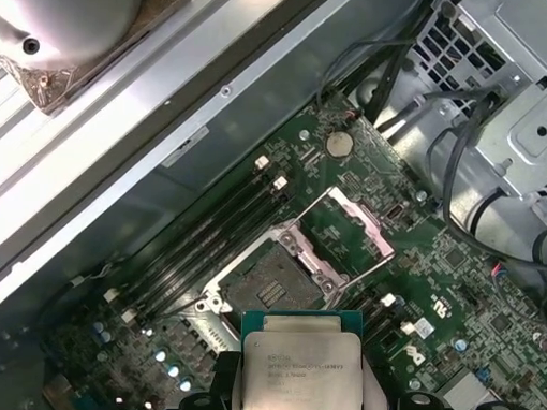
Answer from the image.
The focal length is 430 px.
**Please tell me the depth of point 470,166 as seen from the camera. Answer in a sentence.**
The depth of point 470,166 is 337 mm.

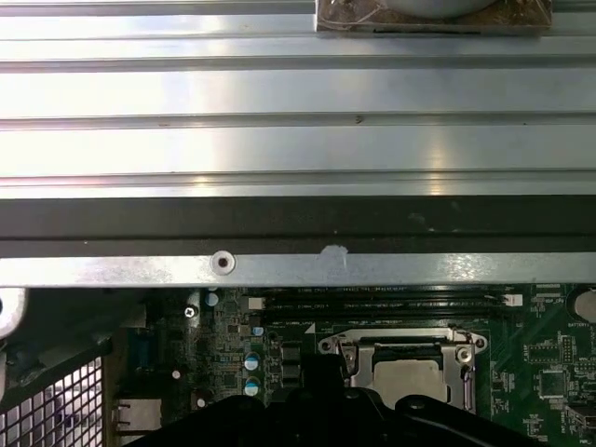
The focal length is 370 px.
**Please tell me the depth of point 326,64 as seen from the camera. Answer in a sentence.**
The depth of point 326,64 is 253 mm.

